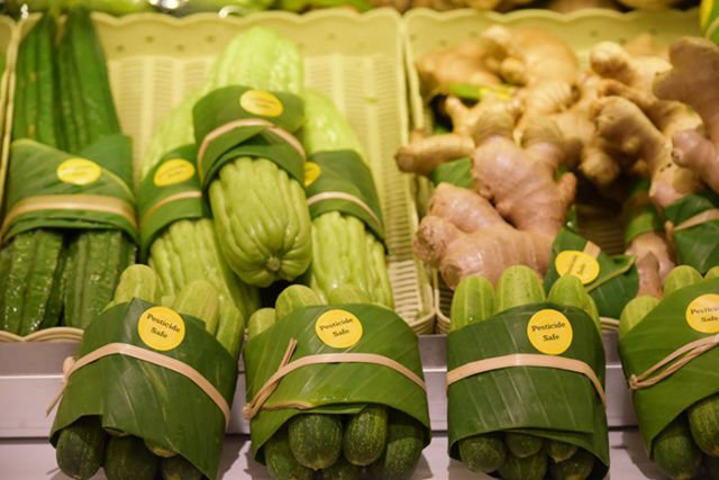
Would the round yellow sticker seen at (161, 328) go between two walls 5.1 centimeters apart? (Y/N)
Y.
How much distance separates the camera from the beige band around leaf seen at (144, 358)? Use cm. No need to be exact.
93 centimeters.
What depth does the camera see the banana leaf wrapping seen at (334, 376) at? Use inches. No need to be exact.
37 inches.
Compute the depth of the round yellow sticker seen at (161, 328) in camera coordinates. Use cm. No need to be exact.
94 centimeters.
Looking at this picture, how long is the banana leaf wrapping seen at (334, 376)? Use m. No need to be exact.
0.12 meters.
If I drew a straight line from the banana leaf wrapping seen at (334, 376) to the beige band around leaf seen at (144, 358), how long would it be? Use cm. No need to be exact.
13 centimeters.
